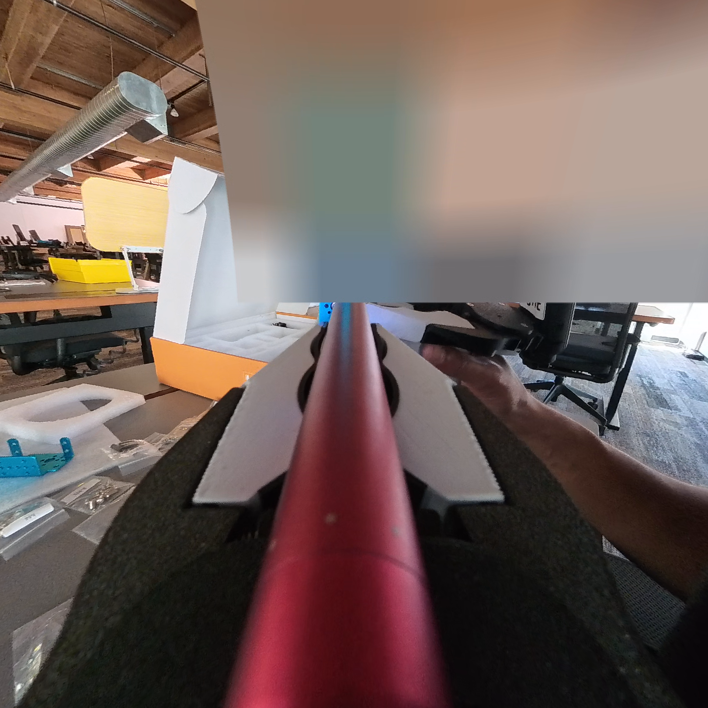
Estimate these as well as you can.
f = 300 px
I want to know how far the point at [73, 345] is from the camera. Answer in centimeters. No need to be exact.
approximately 165 centimetres
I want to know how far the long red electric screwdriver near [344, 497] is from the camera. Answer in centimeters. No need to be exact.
approximately 5 centimetres
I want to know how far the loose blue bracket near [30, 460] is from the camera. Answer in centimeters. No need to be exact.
approximately 29 centimetres
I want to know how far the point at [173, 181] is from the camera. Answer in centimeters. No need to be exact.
approximately 39 centimetres
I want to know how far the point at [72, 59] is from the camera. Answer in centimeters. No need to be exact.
approximately 414 centimetres
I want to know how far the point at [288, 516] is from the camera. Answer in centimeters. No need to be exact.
approximately 5 centimetres
